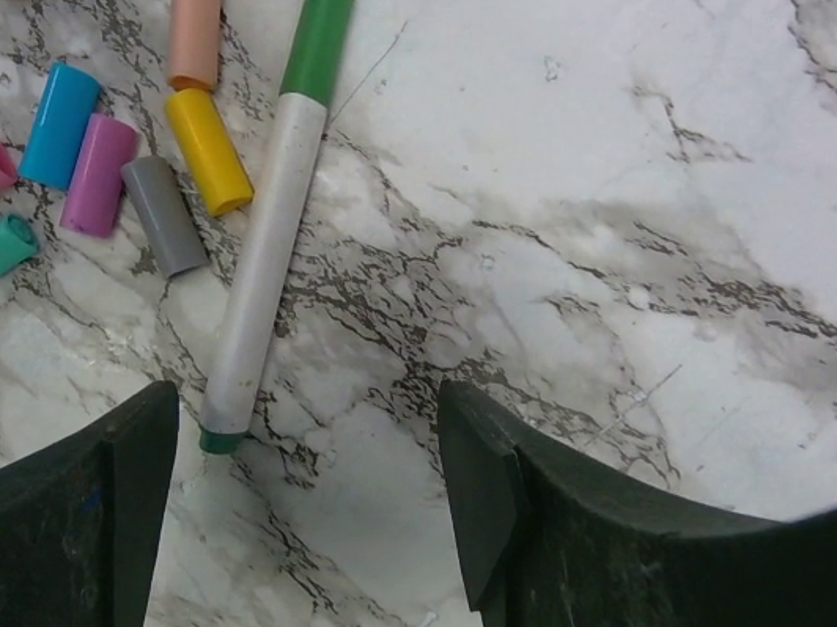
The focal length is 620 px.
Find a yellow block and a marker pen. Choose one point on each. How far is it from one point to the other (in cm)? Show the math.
Yellow block: pixel (213, 162), depth ~ 15.2 cm
Marker pen: pixel (313, 60), depth ~ 14.9 cm
Offset in the image plane ~ 3.4 cm
Depth offset = 15.2 - 14.9 = 0.3 cm
Straight-line distance = sqrt(offset in the image plane**2 + depth offset**2) = sqrt(3.4**2 + 0.3**2) = 3.4 cm
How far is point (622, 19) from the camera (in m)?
0.154
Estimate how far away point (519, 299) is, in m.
0.160
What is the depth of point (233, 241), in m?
0.164
